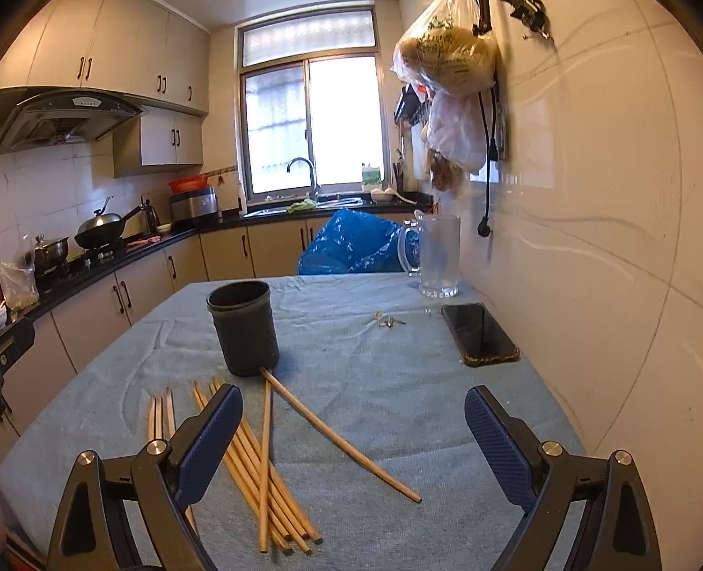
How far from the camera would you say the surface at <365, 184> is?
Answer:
~6.7 feet
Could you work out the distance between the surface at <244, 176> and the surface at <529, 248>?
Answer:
~7.1 feet
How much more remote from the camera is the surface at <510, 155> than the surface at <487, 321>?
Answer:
~0.4 feet
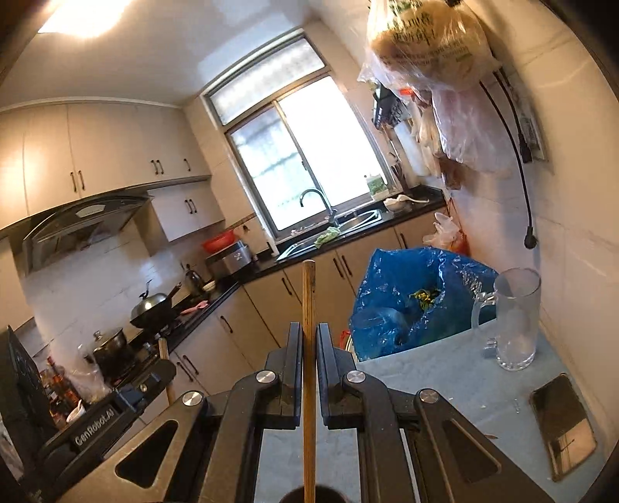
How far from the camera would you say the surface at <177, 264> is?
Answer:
~5.9 feet
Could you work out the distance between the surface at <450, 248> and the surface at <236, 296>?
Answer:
~4.4 feet
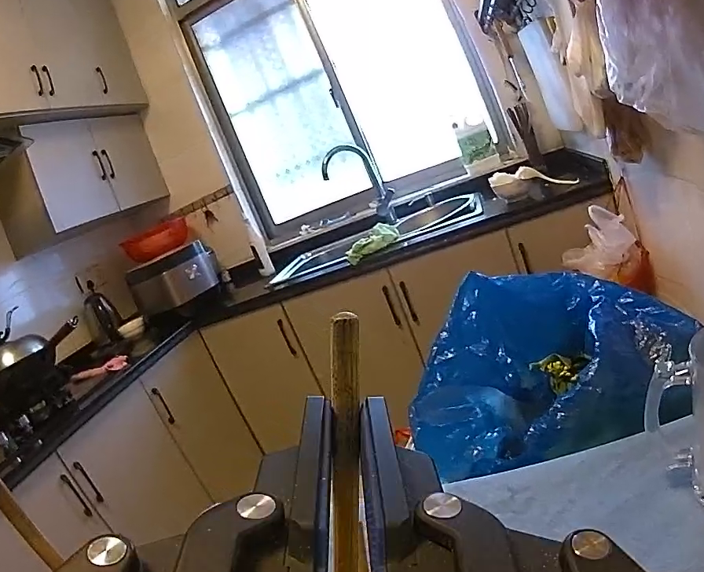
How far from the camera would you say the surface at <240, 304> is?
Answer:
~5.2 feet
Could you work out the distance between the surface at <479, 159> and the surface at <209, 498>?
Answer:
~5.2 feet
